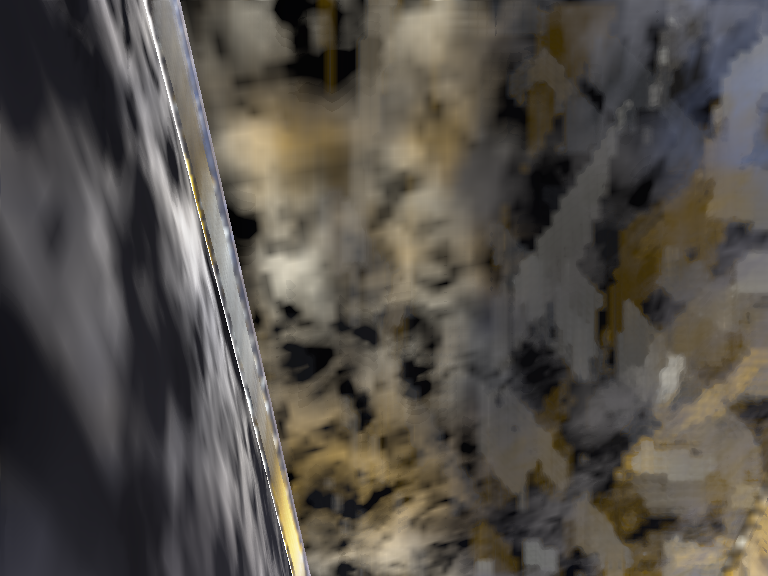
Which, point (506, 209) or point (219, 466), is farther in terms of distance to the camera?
point (506, 209)

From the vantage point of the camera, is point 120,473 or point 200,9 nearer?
point 120,473

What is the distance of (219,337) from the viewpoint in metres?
0.22

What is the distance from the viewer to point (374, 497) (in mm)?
399

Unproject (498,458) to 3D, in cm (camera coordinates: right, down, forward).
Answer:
(7.6, 11.4, 40.9)

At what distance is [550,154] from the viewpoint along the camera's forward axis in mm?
289

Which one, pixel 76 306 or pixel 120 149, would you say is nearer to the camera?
pixel 76 306

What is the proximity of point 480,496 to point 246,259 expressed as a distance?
25.4 centimetres

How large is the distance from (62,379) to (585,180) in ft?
0.92

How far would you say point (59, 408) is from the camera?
60mm

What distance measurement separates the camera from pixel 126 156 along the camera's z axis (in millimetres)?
117

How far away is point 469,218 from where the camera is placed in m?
0.30

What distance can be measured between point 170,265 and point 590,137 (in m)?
0.22

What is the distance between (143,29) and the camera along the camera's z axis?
0.579 feet

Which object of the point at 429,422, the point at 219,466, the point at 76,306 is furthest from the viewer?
the point at 429,422

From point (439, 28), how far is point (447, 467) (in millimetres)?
271

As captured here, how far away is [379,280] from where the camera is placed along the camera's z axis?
0.998 feet

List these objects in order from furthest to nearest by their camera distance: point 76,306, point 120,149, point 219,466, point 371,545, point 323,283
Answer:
point 371,545 > point 323,283 > point 219,466 > point 120,149 > point 76,306

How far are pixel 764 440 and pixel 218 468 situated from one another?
0.48 m

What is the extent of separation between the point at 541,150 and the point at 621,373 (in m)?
0.18

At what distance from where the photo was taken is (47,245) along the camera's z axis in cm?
6.6

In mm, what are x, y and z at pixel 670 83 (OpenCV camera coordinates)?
(132, -94, 284)

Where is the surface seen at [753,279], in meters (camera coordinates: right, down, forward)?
(0.225, -0.005, 0.374)
